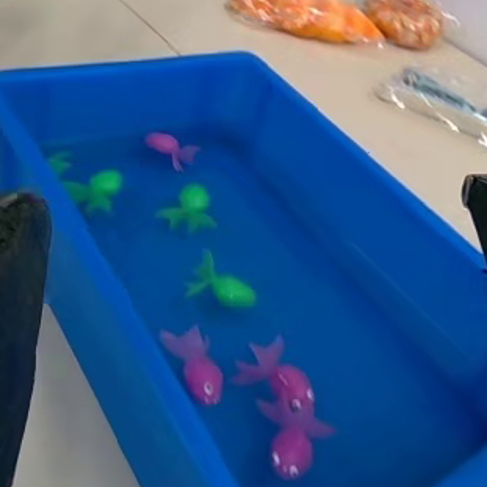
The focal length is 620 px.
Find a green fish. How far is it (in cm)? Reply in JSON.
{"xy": [229, 288], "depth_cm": 32.5}
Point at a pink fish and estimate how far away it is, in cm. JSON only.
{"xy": [292, 389], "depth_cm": 28.4}
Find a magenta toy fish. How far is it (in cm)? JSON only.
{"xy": [205, 381], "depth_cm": 27.6}
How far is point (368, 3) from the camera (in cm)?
74.0
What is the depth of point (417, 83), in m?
0.64
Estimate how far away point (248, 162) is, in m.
0.42
